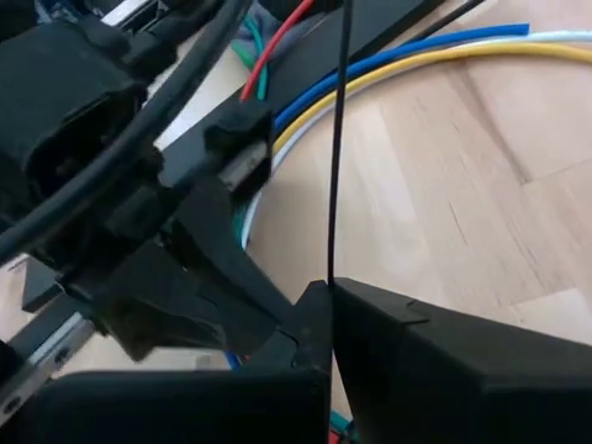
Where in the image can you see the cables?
[439,51]

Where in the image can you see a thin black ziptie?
(334, 160)

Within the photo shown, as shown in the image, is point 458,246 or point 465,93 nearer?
point 458,246

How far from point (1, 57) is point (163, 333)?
0.107 m

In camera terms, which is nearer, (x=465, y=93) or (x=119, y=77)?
(x=119, y=77)

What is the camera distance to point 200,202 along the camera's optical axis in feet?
0.521

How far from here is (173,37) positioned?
0.153 m

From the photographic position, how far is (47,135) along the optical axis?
0.355 ft

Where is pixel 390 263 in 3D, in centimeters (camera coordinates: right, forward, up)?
(4.2, 17.9, -1.8)

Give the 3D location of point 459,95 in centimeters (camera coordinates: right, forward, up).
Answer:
(8.1, 20.0, 6.3)

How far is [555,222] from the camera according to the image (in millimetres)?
152

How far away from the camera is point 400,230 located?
0.602 feet

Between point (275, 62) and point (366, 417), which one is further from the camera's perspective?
point (275, 62)

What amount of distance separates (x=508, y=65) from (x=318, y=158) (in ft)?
0.341

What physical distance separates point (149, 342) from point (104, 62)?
0.356 ft

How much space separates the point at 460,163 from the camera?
0.183m

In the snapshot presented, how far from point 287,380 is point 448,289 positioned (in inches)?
5.52

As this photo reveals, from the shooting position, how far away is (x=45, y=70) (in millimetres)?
115

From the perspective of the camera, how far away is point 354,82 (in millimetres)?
234
